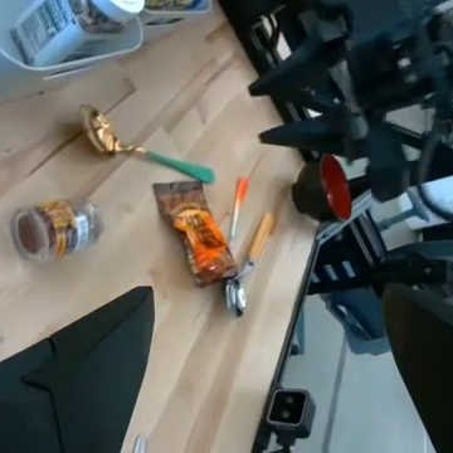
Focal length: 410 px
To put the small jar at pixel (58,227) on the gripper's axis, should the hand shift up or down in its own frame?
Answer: down
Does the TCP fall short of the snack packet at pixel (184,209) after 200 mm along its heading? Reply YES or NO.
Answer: YES
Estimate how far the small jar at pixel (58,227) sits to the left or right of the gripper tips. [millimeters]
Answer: left by 131 mm
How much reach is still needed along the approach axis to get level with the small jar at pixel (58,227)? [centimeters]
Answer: 16.5 cm
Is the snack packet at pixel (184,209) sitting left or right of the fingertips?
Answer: left
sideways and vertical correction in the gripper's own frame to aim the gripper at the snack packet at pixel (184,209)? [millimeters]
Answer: left by 65 mm; down by 75 mm
